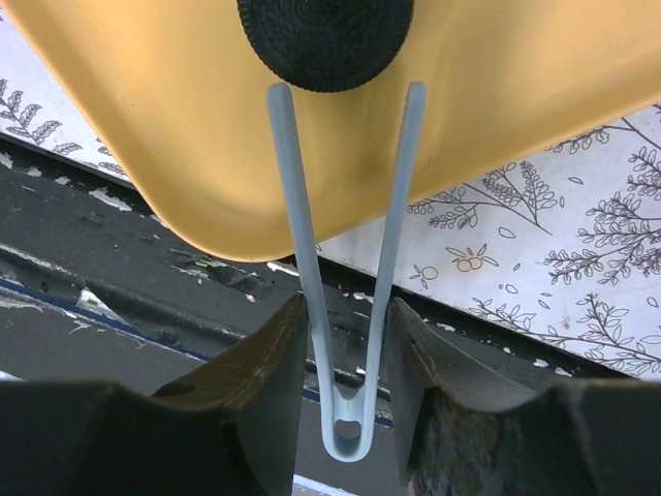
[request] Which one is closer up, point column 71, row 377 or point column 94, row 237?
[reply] Between point column 94, row 237 and point column 71, row 377, the nearer to the camera turns out to be point column 94, row 237.
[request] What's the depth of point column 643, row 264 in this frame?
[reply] Point column 643, row 264 has a depth from the camera of 15 cm.
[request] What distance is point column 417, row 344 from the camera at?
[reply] In this image, the depth of point column 417, row 344 is roughly 10 cm.
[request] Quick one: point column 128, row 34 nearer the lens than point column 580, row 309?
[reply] Yes
